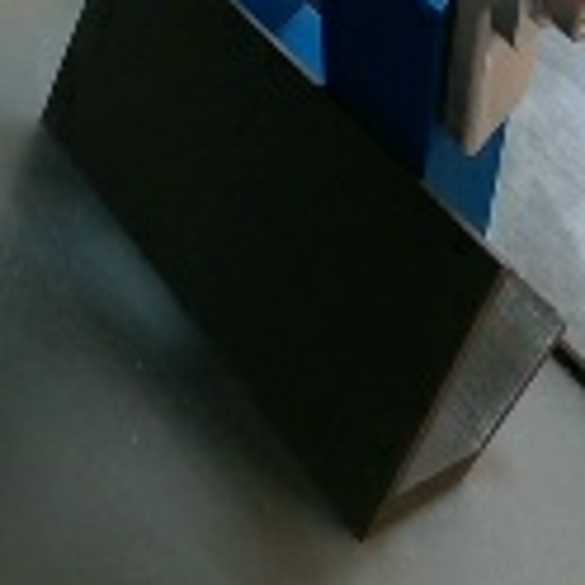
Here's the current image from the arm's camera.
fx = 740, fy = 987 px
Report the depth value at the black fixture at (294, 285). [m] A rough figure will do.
Somewhere near 0.15 metres.
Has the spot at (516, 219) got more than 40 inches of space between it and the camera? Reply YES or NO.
NO
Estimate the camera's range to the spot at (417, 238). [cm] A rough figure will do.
About 14 centimetres.
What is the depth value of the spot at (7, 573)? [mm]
It's roughly 96 millimetres from the lens.
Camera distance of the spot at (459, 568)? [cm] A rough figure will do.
It's about 16 centimetres away.
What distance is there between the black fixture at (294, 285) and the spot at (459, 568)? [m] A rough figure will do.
0.06 metres
